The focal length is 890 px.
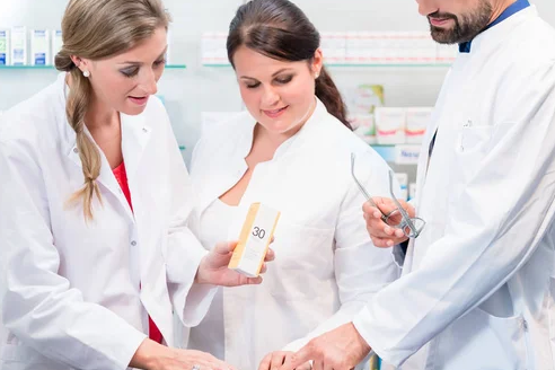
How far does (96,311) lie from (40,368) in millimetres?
287

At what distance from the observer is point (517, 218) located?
6.47 ft

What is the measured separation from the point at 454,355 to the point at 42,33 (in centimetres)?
291

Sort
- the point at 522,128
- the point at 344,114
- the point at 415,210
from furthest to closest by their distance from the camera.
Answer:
the point at 344,114, the point at 415,210, the point at 522,128

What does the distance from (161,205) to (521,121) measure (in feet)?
3.51

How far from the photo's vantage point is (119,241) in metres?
2.40

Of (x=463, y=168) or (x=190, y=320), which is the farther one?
(x=190, y=320)

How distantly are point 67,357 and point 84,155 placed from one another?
20.5 inches

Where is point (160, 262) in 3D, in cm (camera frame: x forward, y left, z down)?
(250, 33, 22)

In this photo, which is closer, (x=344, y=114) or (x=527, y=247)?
(x=527, y=247)

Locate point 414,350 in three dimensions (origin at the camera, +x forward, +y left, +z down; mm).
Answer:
(2079, -322, 388)

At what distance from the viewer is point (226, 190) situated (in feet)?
8.87

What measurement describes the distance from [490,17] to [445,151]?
0.35 m

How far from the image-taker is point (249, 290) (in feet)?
8.46

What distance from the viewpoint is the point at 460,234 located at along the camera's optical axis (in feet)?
6.53

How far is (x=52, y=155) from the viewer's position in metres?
2.32

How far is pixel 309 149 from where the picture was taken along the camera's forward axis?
8.66 ft

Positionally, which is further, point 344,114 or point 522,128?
point 344,114

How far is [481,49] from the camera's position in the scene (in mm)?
2201

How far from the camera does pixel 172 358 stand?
2134 millimetres

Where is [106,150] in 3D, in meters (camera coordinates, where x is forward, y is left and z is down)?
(2.50, 0.48, -0.10)

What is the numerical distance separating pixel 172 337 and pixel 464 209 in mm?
946

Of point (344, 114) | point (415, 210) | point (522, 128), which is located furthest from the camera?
point (344, 114)
